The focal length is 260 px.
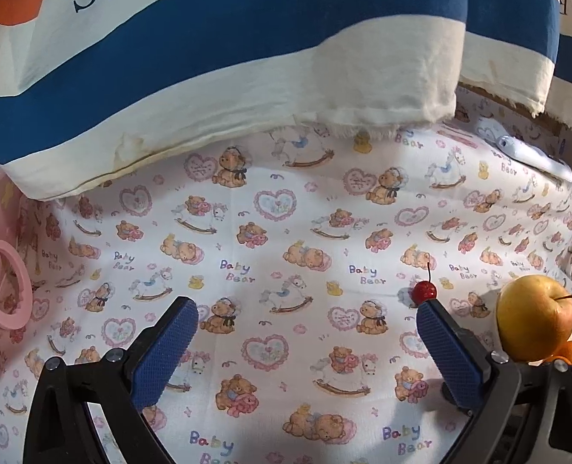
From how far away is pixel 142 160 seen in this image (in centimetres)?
15.1

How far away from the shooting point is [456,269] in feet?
0.883

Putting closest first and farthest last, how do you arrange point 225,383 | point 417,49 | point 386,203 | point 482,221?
point 417,49, point 225,383, point 386,203, point 482,221

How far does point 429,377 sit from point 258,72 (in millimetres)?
252

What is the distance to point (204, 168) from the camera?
20.2cm

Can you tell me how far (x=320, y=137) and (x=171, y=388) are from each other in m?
0.223

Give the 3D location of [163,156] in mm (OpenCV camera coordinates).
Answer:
(-82, -49, 153)

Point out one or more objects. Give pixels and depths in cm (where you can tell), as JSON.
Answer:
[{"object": "apple", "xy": [536, 318]}, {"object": "cherry", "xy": [425, 291], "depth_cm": 22.1}]

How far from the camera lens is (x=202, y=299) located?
22.4 centimetres

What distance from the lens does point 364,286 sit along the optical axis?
0.816ft

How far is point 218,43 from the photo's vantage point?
0.116m

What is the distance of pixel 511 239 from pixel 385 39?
35.9cm

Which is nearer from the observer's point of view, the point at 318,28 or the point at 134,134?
the point at 318,28

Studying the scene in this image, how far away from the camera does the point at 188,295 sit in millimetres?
225

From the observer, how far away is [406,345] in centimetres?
19.4

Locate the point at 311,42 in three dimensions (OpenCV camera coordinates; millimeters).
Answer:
(12, -100, 111)

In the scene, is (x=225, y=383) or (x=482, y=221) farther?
(x=482, y=221)

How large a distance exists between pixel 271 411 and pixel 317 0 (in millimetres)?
253
